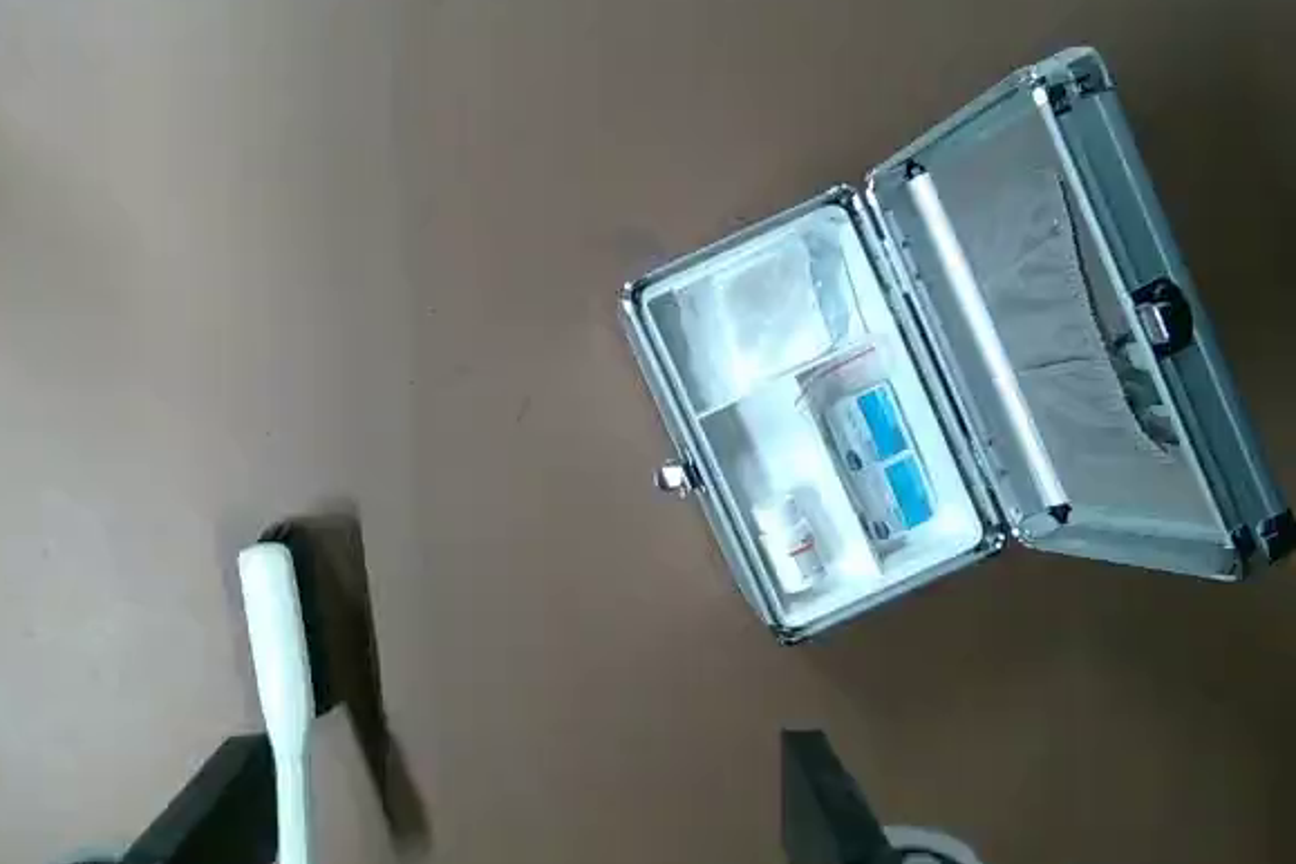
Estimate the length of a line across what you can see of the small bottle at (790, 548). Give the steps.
Actual span ≈ 5.8 cm
Edge pixels: (773, 502), (805, 588)
Span in pixels = √((805 - 773)² + (588 - 502)²) = 92 px
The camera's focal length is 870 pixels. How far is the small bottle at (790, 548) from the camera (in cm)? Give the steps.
Distance = focal length · actual span / span in pixels = 870 · 5.8 / 92 = 54.8 cm
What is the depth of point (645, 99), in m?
0.646
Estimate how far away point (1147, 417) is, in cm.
42.0
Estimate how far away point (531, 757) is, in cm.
66.7
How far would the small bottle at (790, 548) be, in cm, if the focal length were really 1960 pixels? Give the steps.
Distance = focal length · actual span / span in pixels = 1960 · 5.8 / 92 = 123.6 cm
